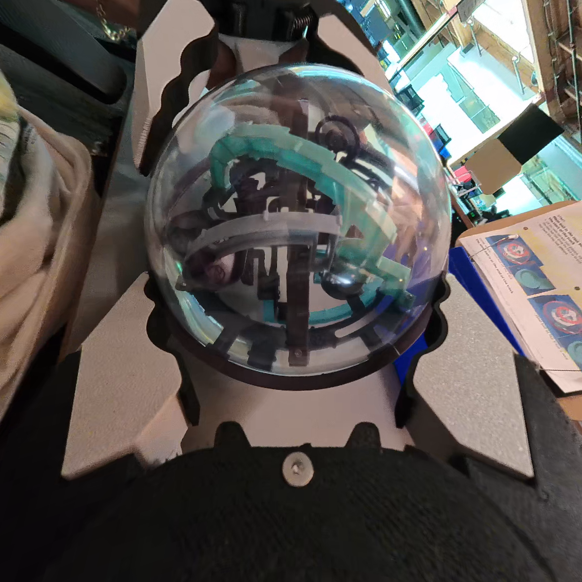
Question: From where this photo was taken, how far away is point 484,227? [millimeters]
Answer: About 500 millimeters from the camera.

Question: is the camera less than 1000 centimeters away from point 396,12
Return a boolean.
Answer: True

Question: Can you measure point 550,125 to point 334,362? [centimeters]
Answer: Around 218.5 centimeters, point to point.

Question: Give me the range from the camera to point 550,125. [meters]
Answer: Roughly 1.431 meters from the viewpoint.

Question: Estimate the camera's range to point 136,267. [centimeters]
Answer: I'd estimate 16.7 centimeters.

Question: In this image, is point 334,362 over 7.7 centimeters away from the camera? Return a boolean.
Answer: True

